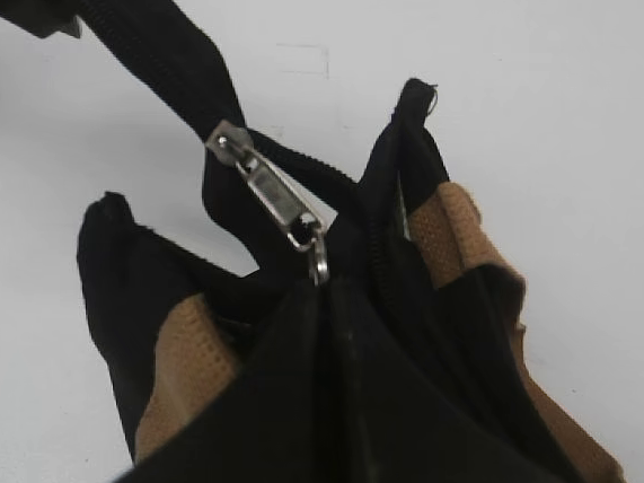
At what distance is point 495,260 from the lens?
0.475 ft

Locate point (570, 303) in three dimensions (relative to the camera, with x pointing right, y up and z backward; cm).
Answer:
(14.9, -3.7, -33.5)

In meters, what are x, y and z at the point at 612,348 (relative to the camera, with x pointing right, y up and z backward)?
(0.169, -0.062, -0.324)

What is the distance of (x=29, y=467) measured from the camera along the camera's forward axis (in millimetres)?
273

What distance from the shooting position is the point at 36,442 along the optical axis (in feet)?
0.913

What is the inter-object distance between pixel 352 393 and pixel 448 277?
8.0 centimetres

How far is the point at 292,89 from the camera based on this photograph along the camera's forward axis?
1.273 ft

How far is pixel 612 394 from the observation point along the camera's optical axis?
0.312 m

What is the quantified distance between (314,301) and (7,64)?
1.196 ft

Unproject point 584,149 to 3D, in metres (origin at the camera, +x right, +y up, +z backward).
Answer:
(0.185, 0.065, -0.387)

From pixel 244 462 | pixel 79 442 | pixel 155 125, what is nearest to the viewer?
pixel 244 462

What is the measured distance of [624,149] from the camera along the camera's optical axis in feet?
1.278

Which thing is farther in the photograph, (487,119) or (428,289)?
(487,119)

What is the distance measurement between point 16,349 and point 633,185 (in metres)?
0.392

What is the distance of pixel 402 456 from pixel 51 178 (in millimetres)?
333

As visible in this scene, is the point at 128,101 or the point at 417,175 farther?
the point at 128,101

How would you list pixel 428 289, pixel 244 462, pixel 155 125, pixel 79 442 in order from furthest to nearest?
pixel 155 125
pixel 79 442
pixel 428 289
pixel 244 462

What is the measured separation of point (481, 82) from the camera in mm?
406

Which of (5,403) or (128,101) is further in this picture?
(128,101)

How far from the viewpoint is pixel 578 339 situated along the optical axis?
1.067 ft

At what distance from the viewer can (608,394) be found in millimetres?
312

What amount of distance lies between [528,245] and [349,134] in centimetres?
13.8
